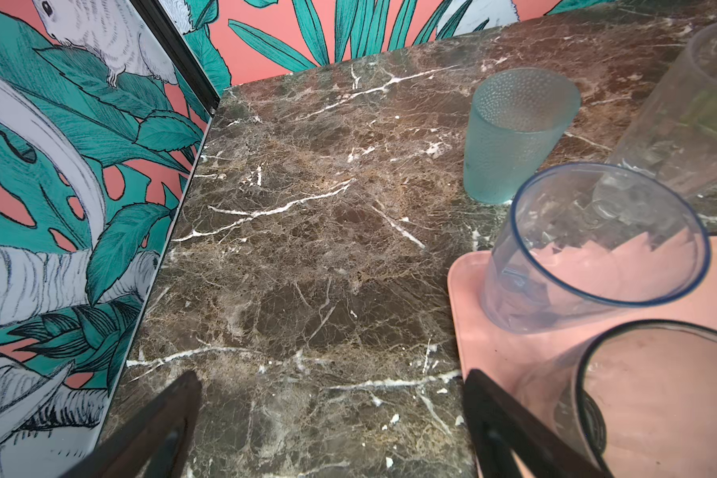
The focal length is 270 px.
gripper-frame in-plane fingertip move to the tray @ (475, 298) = right: 151mm, down: 90mm
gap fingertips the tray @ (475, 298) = 231mm
